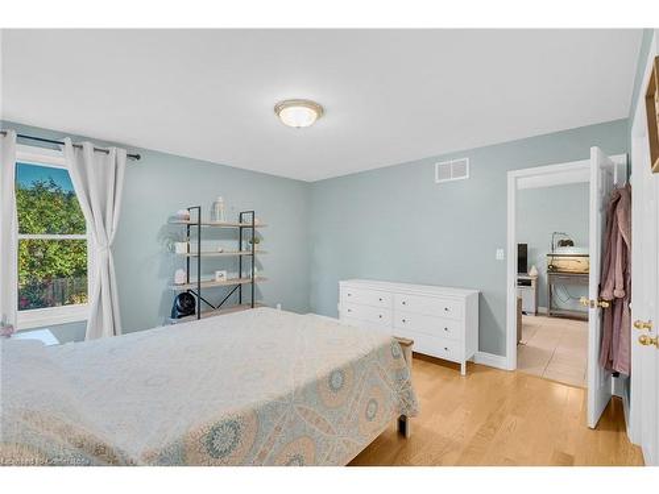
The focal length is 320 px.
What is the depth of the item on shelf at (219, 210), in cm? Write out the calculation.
Edge pixels: (218, 196), (218, 222)
True size ≈ 33.1 cm
Apparent size = 222 - 196 = 26 px
Depth = focal length · true size / apparent size = 320 · 33.1 / 26 = 407.4 cm
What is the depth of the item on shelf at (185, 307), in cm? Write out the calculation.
Edge pixels: (183, 291), (183, 318)
True size ≈ 30.5 cm
Apparent size = 318 - 291 = 27 px
Depth = focal length · true size / apparent size = 320 · 30.5 / 27 = 361.5 cm
